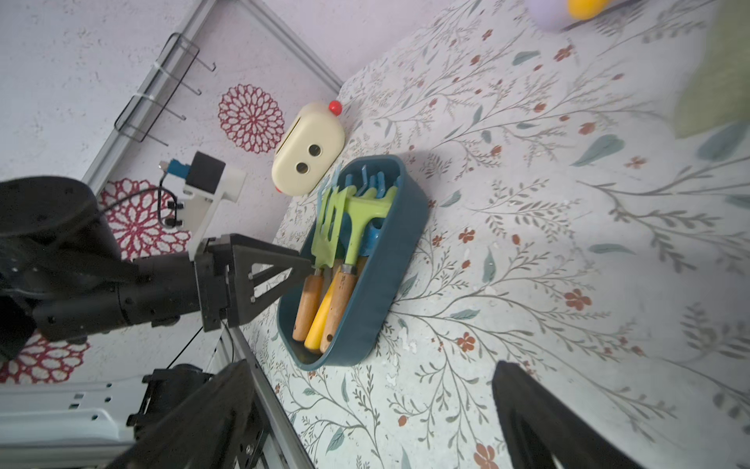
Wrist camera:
In the pointing direction, the distance still to close between the jaws and the storage box at (395, 260) is 7.1 inches.
Measured sideways from the fingers, the position of the green rake at (324, 231) is 2.4 inches left.
Along the tool axis, the green rake at (324, 231) sits beyond the tool tip by 9.2 inches.
The remaining forward travel before the fingers are even with the yellow handle at (320, 321) is 6.4 inches.
Measured left/right from the fingertips, the storage box at (395, 260) sits 1.0 inches right.
